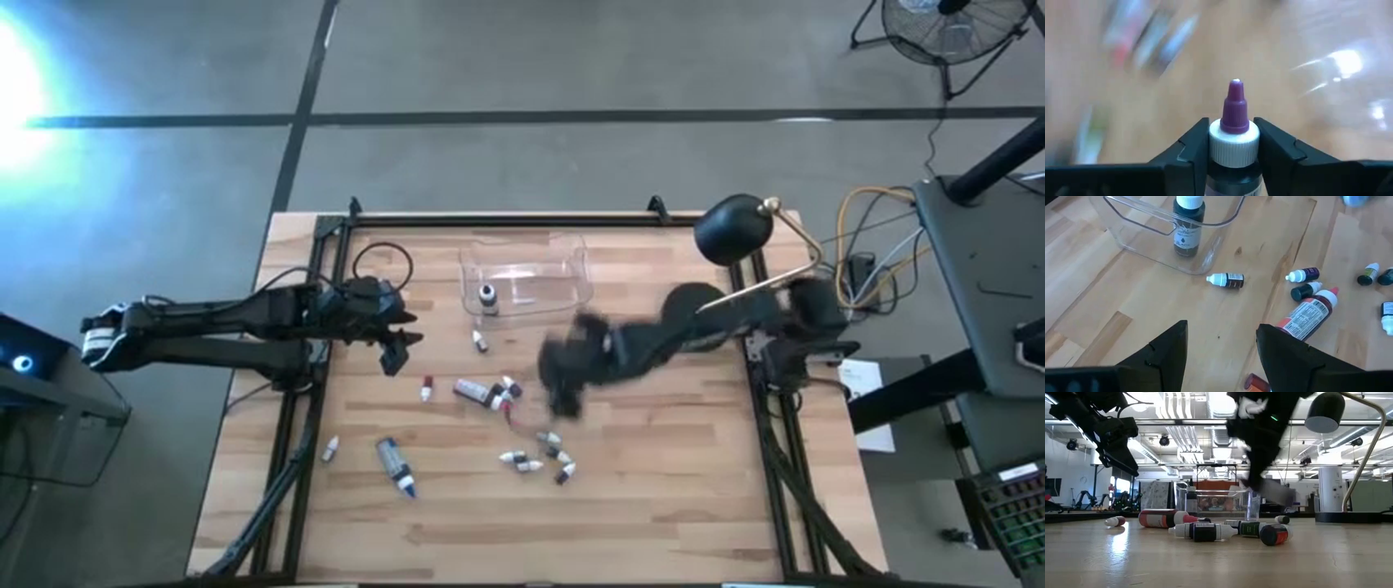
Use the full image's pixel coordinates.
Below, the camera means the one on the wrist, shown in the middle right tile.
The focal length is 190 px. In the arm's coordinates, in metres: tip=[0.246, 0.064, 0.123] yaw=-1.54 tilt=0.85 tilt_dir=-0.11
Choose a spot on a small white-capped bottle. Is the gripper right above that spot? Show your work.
Small white-capped bottle: at (1226, 280)
Where the gripper would land: (1200, 364)
Offset right in the image ≈ 0.030 m
Offset up in the image ≈ 0.100 m
Image right, in the arm's axes = (cos(yaw), sin(yaw)) = (cos(-1.54), sin(-1.54)) = (0.031, -1.000)
Image up, in the arm's axes = (-sin(yaw), cos(yaw)) = (1.000, 0.031)
Move = offset right × image right + offset up × image up = 0.030 × (0.031, -1.000) + 0.100 × (1.000, 0.031) = (0.101, -0.027) m
New position = tip + move = (0.246, 0.064) + (0.101, -0.027) = (0.347, 0.037) m
Distance to move = √(0.101² + (-0.027)²) = 0.105 m
Lined up (within 0.02 m)? 0.105 ≥ 0.02, so no
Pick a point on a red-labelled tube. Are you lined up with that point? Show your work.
Red-labelled tube: at (1308, 316)
Where the gripper would land: (1200, 364)
Offset right in the image ≈ 0.124 m
Offset up in the image ≈ 0.049 m
Image right, in the arm's axes = (cos(yaw), sin(yaw)) = (cos(-1.54), sin(-1.54)) = (0.031, -1.000)
Image up, in the arm's axes = (-sin(yaw), cos(yaw)) = (1.000, 0.031)
Move = offset right × image right + offset up × image up = 0.124 × (0.031, -1.000) + 0.049 × (1.000, 0.031) = (0.053, -0.122) m
New position = tip + move = (0.246, 0.064) + (0.053, -0.122) = (0.299, -0.058) m
Distance to move = √(0.053² + (-0.122)²) = 0.133 m
Lined up (within 0.02 m)? 0.133 ≥ 0.02, so no
